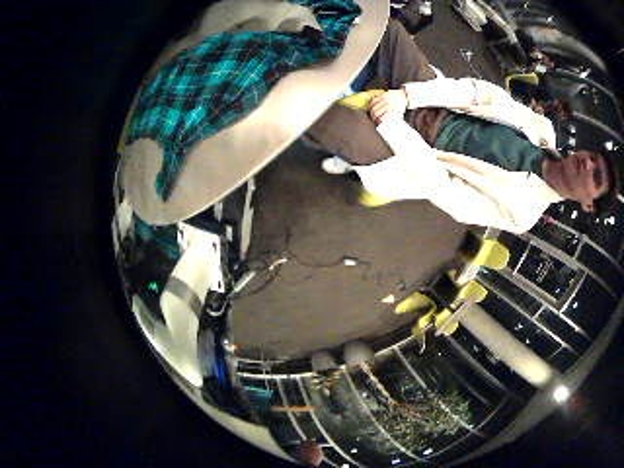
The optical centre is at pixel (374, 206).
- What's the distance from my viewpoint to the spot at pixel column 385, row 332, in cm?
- Roughly 233.5cm.
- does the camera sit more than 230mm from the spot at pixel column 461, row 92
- Yep
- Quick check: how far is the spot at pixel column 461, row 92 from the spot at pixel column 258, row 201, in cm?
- Straight line: 119.5cm.
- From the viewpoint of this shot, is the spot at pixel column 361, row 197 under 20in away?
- Nope
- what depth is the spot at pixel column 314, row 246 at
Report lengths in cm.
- Somewhere near 107.9cm.
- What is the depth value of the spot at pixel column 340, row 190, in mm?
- Roughly 1026mm from the viewpoint.
